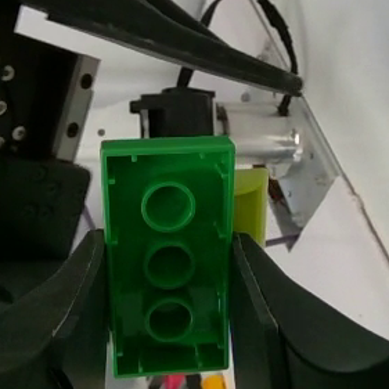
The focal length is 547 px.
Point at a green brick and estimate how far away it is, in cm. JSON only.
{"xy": [169, 251], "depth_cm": 13.6}
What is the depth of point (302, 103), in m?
0.554
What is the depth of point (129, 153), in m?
0.125
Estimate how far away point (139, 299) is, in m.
0.136
